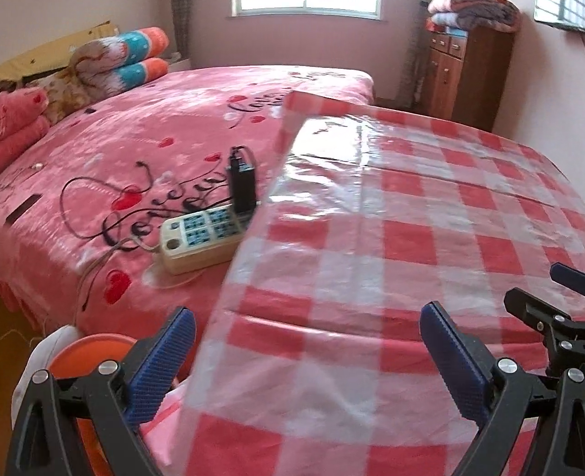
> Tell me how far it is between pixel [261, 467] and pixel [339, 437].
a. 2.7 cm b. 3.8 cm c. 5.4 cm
c.
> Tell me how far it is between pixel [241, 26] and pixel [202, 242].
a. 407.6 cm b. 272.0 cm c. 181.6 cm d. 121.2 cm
b.
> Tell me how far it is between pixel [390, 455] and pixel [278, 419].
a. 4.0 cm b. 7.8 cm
b.
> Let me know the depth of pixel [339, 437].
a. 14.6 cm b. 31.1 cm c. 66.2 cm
a.
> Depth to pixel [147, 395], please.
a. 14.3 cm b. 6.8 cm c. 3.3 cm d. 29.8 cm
b.
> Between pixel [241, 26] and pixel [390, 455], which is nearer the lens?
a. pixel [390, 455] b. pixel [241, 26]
a.
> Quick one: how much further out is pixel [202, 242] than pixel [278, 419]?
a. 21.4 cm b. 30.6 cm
a.
